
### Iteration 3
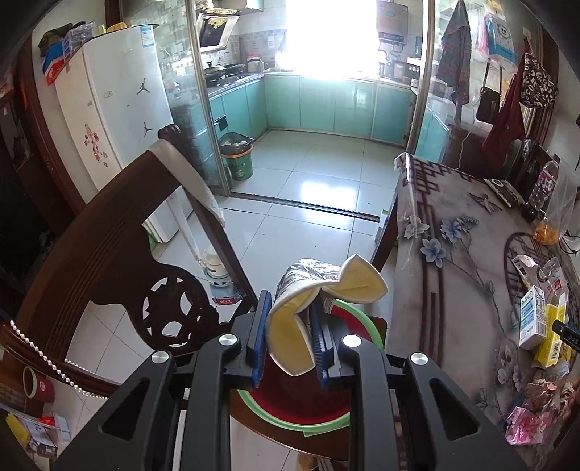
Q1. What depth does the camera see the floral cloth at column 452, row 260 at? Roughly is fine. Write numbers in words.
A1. thirty-three centimetres

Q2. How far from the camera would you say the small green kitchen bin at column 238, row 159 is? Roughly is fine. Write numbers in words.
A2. one hundred sixty-eight centimetres

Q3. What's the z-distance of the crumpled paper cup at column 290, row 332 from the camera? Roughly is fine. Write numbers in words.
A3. ten centimetres

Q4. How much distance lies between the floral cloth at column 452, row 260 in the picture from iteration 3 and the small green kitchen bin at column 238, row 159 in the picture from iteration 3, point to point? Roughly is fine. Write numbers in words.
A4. one hundred sixty-nine centimetres


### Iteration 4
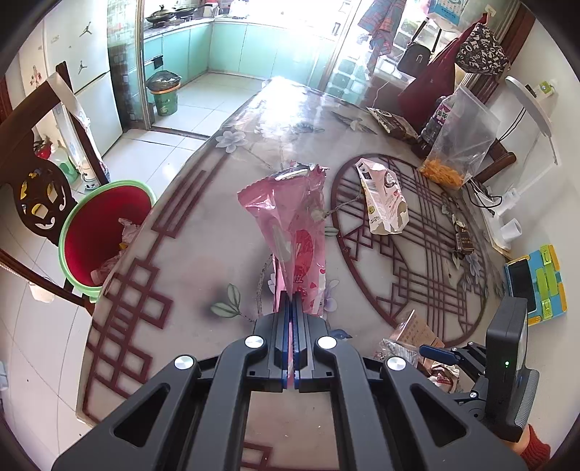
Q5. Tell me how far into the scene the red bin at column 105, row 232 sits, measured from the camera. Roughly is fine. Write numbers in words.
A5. forty centimetres

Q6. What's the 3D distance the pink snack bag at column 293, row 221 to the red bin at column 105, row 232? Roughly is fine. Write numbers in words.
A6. fifty-three centimetres

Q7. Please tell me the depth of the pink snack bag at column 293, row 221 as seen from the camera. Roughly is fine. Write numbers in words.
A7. twelve centimetres

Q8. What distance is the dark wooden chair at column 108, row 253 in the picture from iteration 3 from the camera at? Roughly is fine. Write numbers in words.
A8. twenty-three centimetres

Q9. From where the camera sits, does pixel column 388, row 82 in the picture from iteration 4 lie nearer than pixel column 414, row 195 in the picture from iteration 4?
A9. no

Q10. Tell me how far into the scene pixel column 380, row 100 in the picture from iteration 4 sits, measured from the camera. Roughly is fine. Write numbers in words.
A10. eighty-nine centimetres

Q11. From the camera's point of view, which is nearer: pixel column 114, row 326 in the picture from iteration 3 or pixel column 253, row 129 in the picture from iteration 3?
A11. pixel column 114, row 326 in the picture from iteration 3

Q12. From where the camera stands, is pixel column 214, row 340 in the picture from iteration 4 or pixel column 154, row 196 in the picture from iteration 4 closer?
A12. pixel column 214, row 340 in the picture from iteration 4

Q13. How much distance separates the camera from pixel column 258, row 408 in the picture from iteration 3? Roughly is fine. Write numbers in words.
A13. twenty-seven centimetres

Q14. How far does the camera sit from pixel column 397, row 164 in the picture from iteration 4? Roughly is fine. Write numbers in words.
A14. forty-six centimetres

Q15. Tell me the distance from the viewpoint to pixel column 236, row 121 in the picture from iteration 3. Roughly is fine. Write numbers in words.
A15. one hundred eighty-eight centimetres

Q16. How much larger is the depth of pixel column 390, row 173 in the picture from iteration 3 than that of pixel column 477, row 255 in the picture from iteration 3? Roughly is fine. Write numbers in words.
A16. one hundred fifty centimetres

